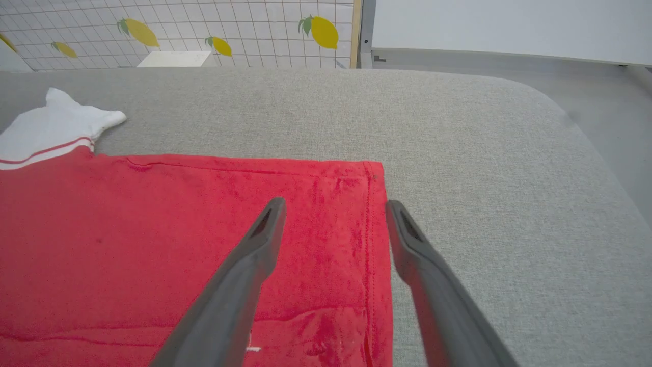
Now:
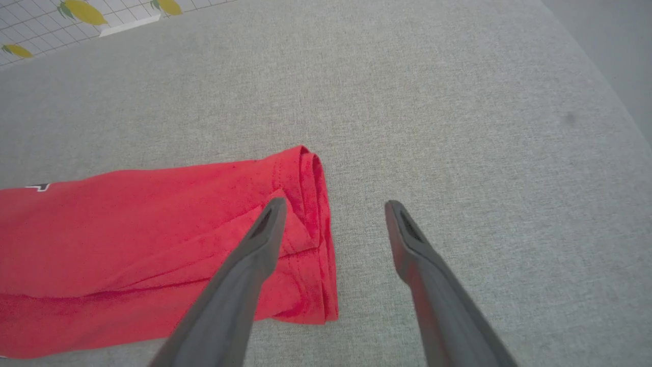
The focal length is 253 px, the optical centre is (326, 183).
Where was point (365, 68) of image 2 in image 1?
[429, 166]
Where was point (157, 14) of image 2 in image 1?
[208, 50]
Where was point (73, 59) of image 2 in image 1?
[134, 84]
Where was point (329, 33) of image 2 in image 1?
[394, 123]
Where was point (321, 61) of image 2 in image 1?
[386, 150]
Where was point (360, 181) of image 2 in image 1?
hidden
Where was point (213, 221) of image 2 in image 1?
[262, 306]
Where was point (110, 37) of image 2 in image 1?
[172, 71]
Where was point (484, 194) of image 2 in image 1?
[548, 330]
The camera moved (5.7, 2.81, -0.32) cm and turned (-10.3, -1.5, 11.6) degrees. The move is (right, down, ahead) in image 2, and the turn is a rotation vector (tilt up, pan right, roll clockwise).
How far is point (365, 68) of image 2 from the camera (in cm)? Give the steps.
In image 1: (429, 166)
Lens distortion: small
Without the rotation = (429, 166) rotated by (10.3, 1.5, -11.6) degrees = (430, 97)
Parallax in x = 430 - 365 = 65 px
Pixels from centre = 430 - 326 = 104 px
Depth = (focal length * move right - pixels from centre * move ahead) / parallax = (253 * 5.7 - 104 * (-0.32)) / 65 = (1442.1 - (-33.28)) / 65 = 1475.38 / 65 = 22.7 cm
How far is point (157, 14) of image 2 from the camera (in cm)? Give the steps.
In image 1: (208, 50)
Lens distortion: too large to triangulate
Depth ~ 73.4 cm
